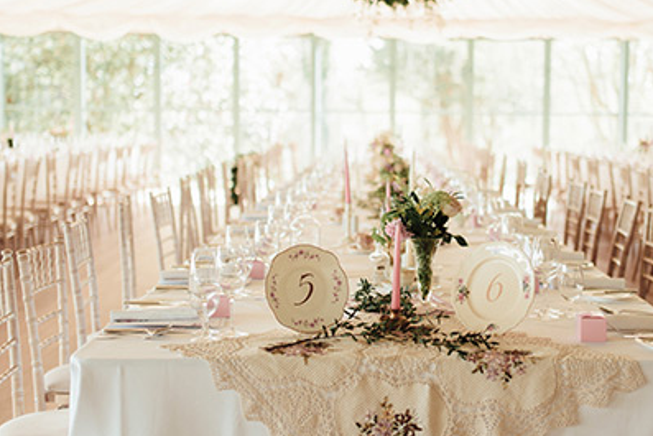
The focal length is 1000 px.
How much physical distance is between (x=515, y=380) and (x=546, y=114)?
1289 cm

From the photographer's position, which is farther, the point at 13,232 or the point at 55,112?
the point at 55,112

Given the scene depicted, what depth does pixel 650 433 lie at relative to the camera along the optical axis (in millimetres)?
2637

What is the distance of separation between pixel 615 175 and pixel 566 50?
4.74 m

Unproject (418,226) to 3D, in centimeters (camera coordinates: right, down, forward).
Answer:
(29, 3, 309)

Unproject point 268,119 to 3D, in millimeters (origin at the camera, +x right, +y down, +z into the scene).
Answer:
(-874, -1506, 15315)

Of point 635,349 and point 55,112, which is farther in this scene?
point 55,112

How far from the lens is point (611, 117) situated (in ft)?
49.7

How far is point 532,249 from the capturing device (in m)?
3.56

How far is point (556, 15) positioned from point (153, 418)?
34.7 ft

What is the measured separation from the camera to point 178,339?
291cm

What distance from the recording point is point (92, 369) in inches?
107

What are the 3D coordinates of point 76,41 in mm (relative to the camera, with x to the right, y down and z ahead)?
(-3715, -2624, 15117)

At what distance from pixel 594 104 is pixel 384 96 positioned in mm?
3242

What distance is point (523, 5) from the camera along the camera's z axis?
11.6 m

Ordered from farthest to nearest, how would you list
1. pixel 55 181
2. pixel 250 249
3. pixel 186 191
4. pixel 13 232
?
pixel 55 181 > pixel 13 232 > pixel 186 191 > pixel 250 249

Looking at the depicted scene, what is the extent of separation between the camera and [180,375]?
8.89 ft

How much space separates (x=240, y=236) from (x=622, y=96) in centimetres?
1205

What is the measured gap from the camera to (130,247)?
15.8ft

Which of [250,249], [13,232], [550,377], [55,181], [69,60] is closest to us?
[550,377]

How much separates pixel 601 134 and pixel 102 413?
13.5 m

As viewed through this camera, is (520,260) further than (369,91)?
No

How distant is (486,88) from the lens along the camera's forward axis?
15128 mm
